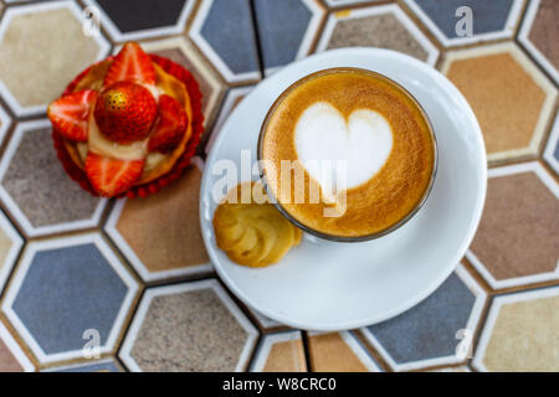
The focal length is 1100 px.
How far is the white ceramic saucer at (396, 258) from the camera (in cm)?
53.0
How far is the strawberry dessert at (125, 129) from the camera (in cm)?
55.8
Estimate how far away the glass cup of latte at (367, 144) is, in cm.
51.3
